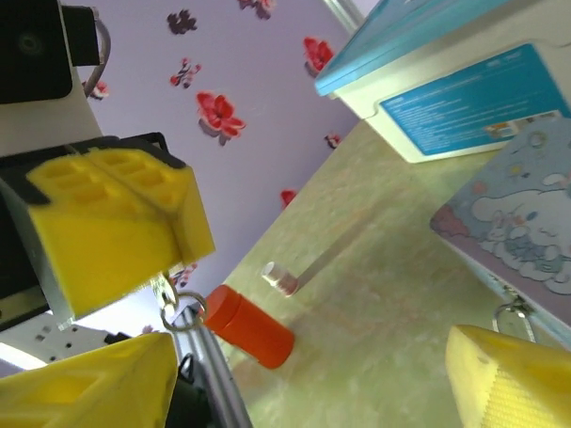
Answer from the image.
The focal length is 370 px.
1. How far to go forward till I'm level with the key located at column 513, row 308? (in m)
0.121
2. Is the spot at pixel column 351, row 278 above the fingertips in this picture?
yes
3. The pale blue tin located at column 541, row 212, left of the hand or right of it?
right
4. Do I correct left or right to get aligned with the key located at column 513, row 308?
right
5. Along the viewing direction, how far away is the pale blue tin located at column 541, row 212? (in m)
0.234
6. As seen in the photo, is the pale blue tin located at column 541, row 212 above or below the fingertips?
above
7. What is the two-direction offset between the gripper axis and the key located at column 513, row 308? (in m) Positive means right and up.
0.137, -0.092
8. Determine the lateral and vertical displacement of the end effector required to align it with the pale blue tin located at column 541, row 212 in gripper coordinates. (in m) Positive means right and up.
0.151, -0.031
